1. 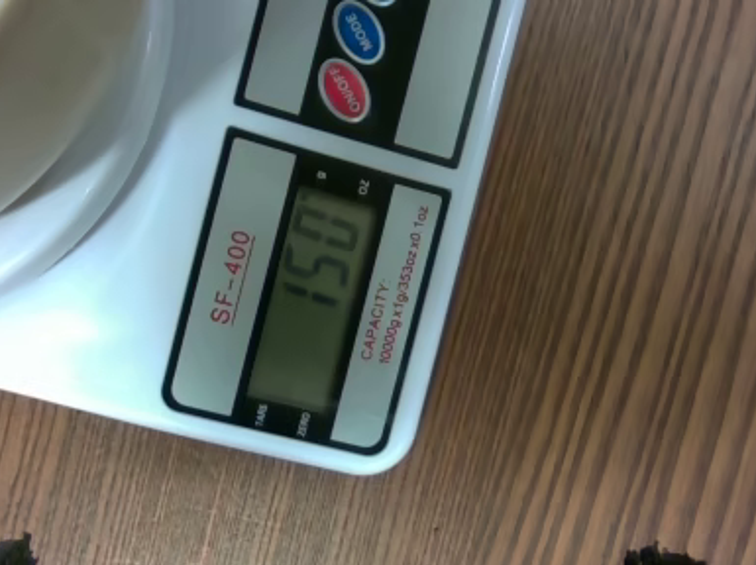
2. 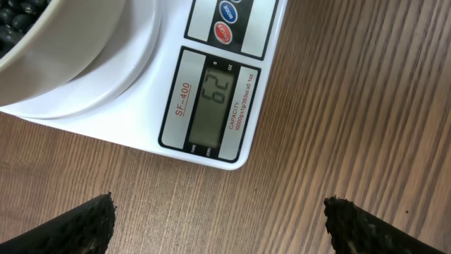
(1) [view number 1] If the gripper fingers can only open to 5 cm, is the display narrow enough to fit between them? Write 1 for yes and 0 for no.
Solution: 1
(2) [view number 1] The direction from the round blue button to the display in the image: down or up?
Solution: down
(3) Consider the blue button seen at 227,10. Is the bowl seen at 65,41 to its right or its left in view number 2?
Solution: left
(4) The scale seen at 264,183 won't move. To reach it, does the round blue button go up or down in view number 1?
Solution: down
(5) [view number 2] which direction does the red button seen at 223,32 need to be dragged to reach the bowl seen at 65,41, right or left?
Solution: left
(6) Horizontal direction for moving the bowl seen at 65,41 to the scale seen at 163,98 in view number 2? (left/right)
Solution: right
